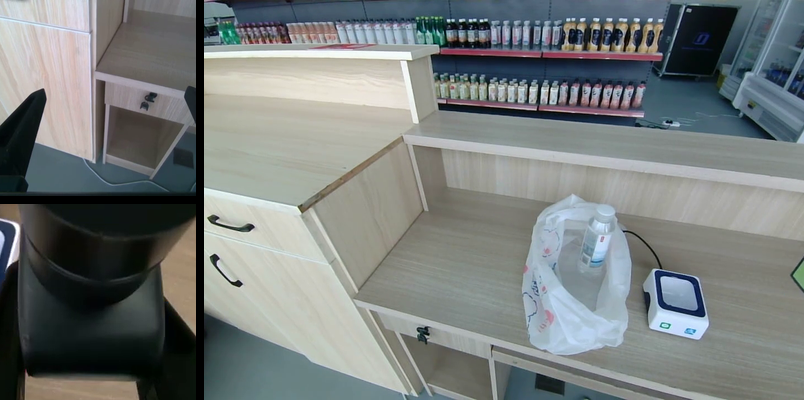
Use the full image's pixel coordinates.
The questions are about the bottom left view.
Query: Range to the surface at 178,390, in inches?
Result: about 3.2 in
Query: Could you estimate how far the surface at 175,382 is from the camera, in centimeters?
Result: about 8.4 cm
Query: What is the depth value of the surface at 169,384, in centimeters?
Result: about 8.3 cm
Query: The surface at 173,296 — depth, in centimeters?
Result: about 45.2 cm
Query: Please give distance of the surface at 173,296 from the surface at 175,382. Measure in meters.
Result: about 0.379 m
